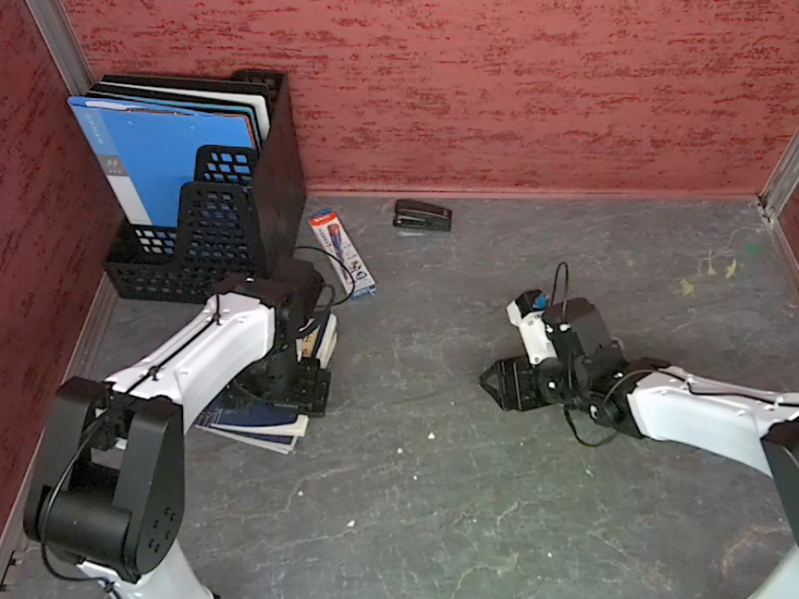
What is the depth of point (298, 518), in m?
0.87
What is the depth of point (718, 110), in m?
1.12
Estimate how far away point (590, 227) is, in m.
1.19
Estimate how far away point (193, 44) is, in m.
1.03
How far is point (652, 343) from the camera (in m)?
1.04
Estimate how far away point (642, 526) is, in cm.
86.5
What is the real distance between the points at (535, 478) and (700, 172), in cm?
65.8
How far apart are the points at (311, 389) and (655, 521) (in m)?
0.48
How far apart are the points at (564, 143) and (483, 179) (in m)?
0.16
